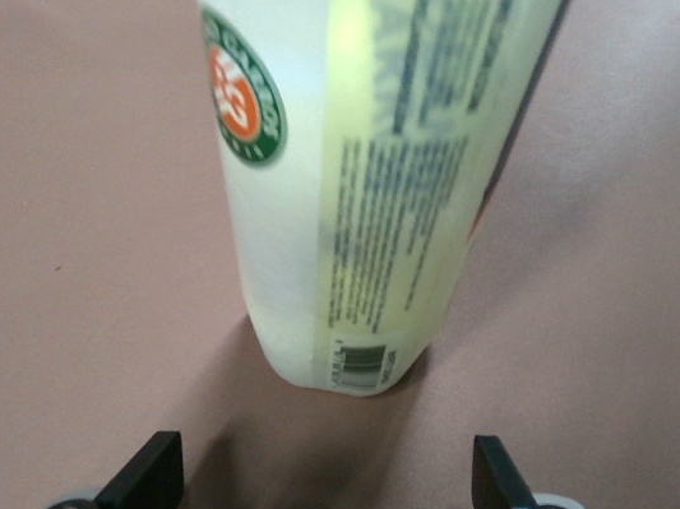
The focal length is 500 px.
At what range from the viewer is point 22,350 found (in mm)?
185

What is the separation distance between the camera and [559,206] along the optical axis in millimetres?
255

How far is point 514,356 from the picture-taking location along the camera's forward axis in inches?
7.67

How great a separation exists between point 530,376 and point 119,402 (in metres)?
0.153

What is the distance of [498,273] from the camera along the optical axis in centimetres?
22.3

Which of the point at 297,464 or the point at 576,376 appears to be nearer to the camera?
the point at 297,464

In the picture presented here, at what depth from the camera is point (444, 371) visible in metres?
0.189

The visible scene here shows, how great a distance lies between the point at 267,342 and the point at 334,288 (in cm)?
4.9

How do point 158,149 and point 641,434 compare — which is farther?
point 158,149

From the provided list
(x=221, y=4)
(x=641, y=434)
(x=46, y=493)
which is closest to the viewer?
(x=221, y=4)

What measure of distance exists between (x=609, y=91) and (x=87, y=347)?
1.132 feet

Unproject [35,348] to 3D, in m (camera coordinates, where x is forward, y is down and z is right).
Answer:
(0.186, 0.035, -0.113)

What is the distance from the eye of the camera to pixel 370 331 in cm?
13.3

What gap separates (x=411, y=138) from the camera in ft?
0.290

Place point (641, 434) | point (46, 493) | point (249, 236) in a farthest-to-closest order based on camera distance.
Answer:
1. point (641, 434)
2. point (46, 493)
3. point (249, 236)

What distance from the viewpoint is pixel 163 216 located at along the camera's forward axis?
9.16 inches

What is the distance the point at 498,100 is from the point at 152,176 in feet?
0.657

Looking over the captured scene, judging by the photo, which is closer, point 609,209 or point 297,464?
point 297,464

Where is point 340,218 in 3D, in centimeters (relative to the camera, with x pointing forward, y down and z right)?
(10.3, -0.7, 0.0)

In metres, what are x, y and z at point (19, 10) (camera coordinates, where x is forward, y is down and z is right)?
(0.344, -0.162, -0.212)

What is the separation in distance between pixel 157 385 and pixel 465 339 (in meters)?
0.119

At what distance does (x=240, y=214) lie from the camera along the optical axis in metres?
0.121

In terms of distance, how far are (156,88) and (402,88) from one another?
25.6 centimetres
